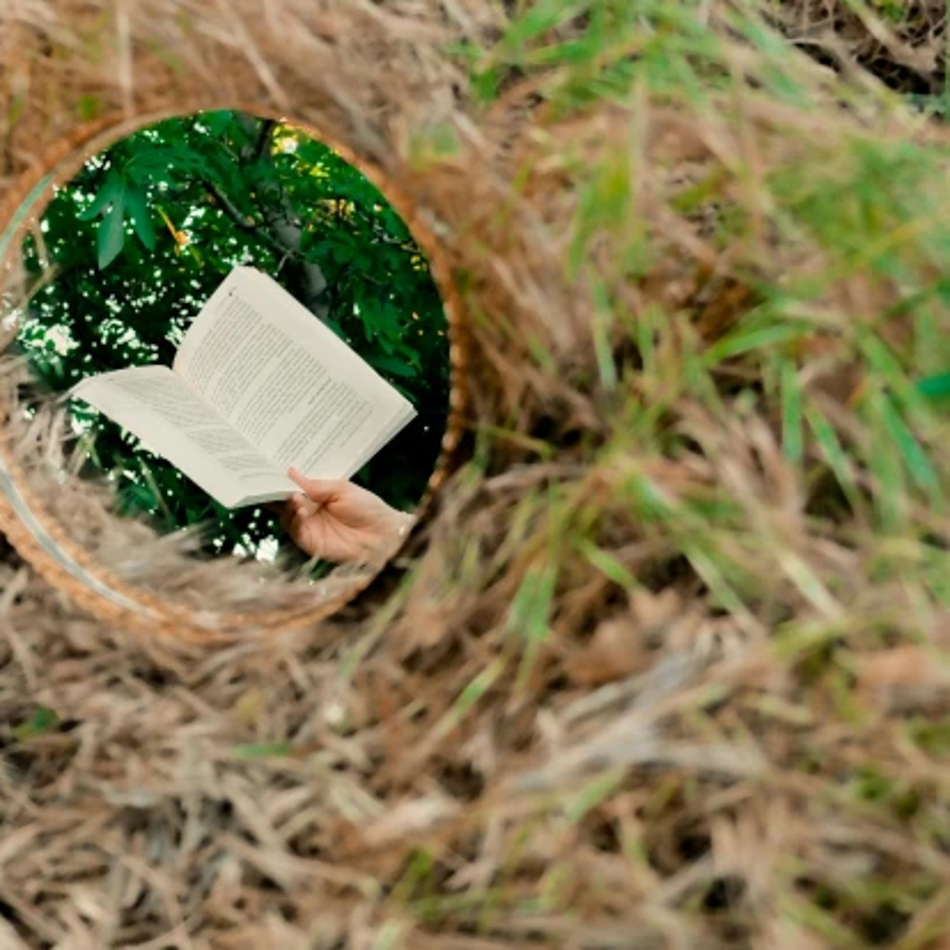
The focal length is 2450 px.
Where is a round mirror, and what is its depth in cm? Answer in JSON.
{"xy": [207, 372], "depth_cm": 147.1}
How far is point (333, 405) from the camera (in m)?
1.453
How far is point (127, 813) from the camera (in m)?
1.105
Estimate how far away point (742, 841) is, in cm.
98.7
